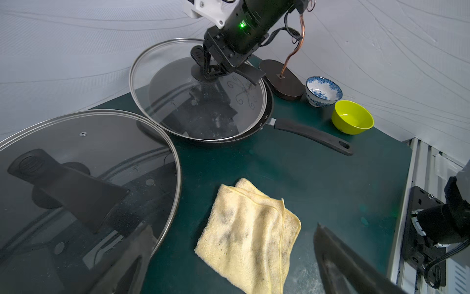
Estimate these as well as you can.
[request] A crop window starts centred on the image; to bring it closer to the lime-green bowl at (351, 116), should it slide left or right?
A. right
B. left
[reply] A
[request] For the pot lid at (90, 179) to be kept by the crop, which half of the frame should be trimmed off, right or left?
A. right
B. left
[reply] A
